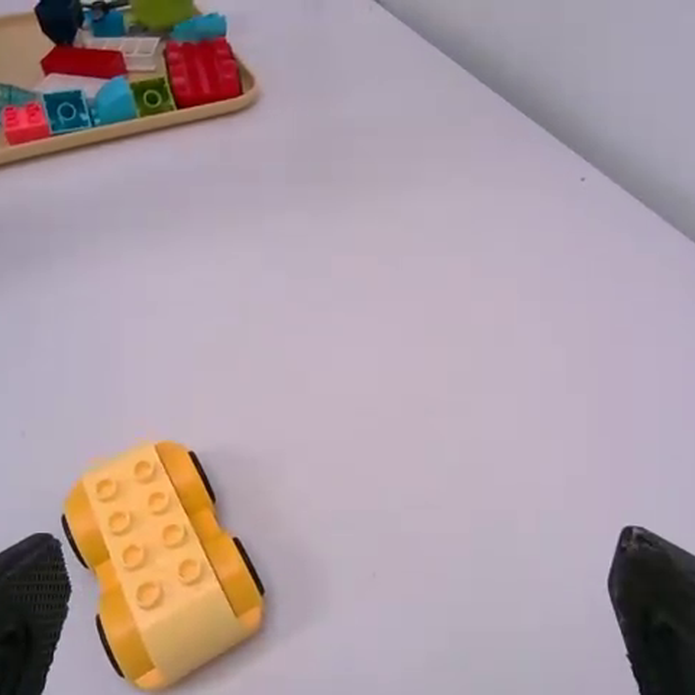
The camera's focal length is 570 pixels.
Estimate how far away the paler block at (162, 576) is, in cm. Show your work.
Physical size ~ 8.7 cm
Opposite edges: (104, 465), (206, 660)
Size in pixels = sqrt((206 - 104)**2 + (660 - 465)**2) = 220 px
Distance = focal length * physical size / size in pixels = 570 * 8.7 / 220 = 22.5 cm
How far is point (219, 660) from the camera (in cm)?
22.7
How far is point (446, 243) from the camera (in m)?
0.386
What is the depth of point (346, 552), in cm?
25.5
